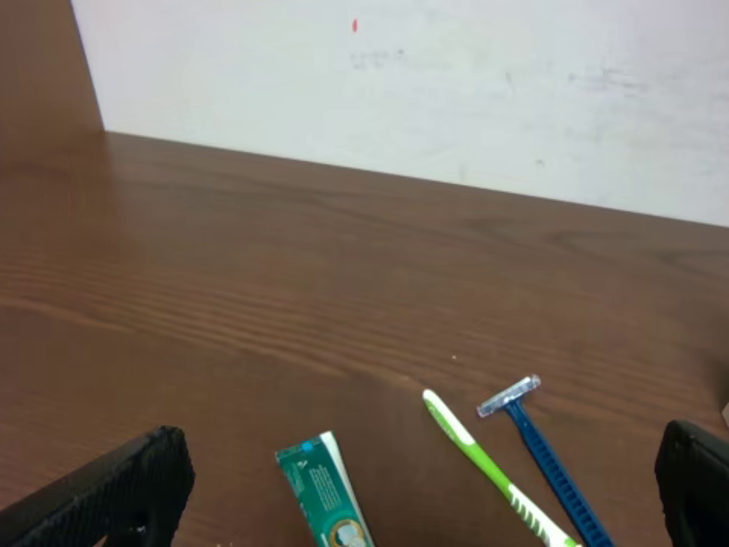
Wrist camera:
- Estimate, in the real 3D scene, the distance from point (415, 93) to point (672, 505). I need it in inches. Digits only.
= 21.3
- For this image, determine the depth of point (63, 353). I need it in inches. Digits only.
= 13.8
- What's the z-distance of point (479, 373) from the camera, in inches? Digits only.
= 13.4
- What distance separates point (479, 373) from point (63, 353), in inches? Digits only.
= 11.1
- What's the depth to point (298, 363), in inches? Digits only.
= 13.6
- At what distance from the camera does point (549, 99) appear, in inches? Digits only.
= 20.6
